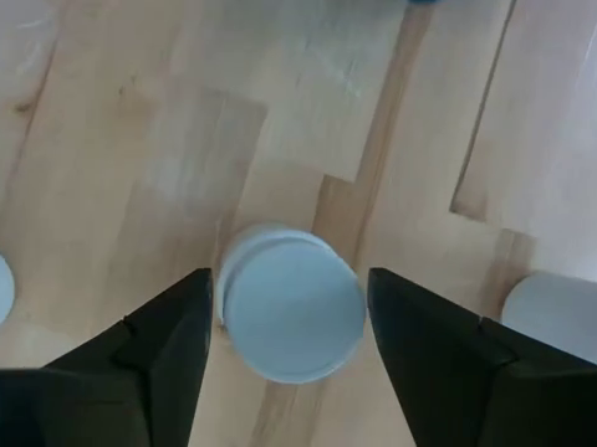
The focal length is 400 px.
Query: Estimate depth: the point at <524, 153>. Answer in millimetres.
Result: The depth is 184 mm.
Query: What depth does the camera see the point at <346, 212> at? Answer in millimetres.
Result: About 172 mm from the camera.
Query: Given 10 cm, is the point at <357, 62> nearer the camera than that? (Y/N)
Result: N
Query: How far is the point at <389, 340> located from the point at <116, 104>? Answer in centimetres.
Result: My estimate is 13.4 cm.
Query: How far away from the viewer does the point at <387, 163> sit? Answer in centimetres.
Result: Close to 17.4 cm.
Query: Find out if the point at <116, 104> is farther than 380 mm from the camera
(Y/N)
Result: N
